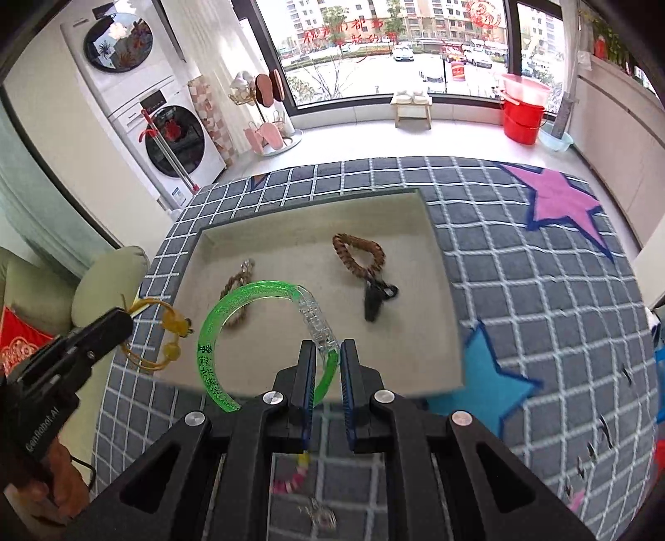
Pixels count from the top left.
The point at (198, 211) is at a depth of 41cm.
As for the point at (379, 281) and the point at (447, 482), the farther away is the point at (379, 281).
The point at (508, 438) sits 14cm from the camera.
The photo places the point at (485, 226) at a depth of 24cm.
Along the camera's viewing axis, the point at (337, 252) is 25cm out.
The z-distance from the camera to the point at (168, 470) is 5cm.
